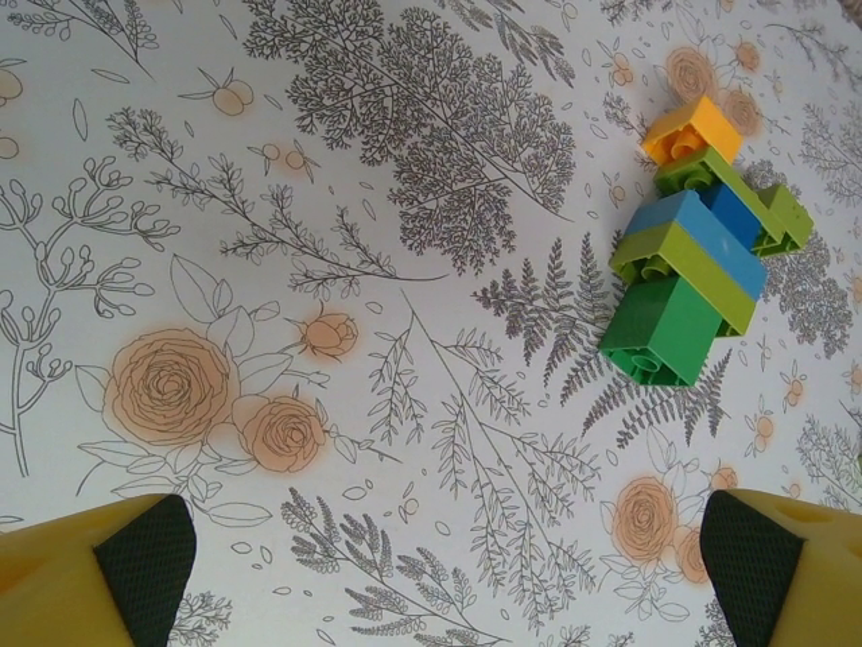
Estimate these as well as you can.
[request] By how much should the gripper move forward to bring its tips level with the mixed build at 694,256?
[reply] Moving straight along its axis, the tool tip reaches the level of the mixed build at 694,256 after 15.5 cm.
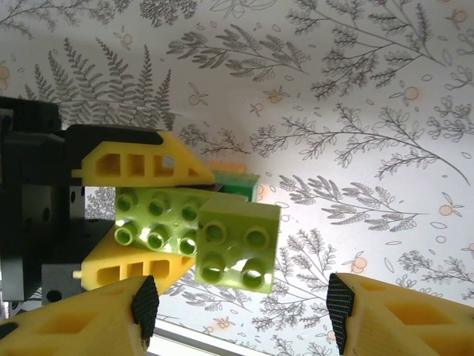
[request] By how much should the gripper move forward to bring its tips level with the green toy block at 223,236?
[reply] Moving straight along its axis, the tool tip reaches the level of the green toy block at 223,236 after 2.0 cm.
